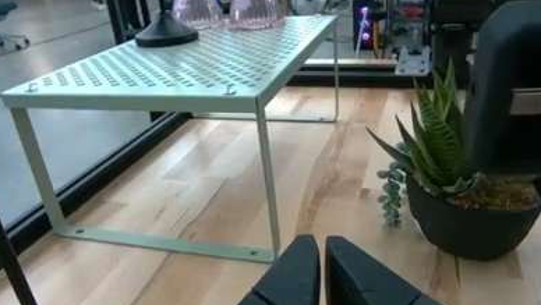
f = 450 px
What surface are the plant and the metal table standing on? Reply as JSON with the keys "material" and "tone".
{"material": "wood or wood-look", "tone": "light brown"}
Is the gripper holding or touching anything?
No, the gripper's dark fingers look closed together with nothing held between them.
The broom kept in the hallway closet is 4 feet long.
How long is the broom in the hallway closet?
4 feet
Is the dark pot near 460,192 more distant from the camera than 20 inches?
no
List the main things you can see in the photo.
Pale green metal table, potted succulents, pinkish ribbed glass items, dark round-based object, gripper fingers
